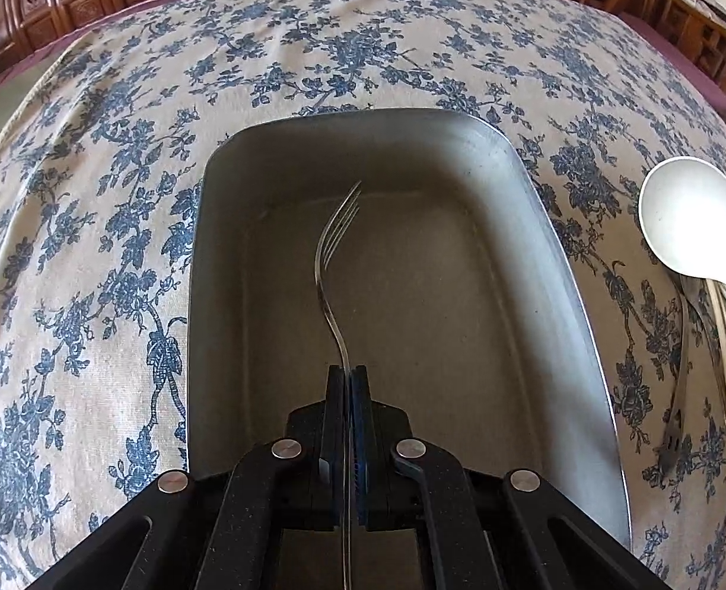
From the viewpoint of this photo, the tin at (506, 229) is 148 mm away.
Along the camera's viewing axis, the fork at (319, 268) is 164 mm out.
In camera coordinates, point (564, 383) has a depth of 114 mm.
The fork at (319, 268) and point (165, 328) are 78 mm apart.
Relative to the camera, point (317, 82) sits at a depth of 228 mm.
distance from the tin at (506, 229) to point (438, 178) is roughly 44 mm
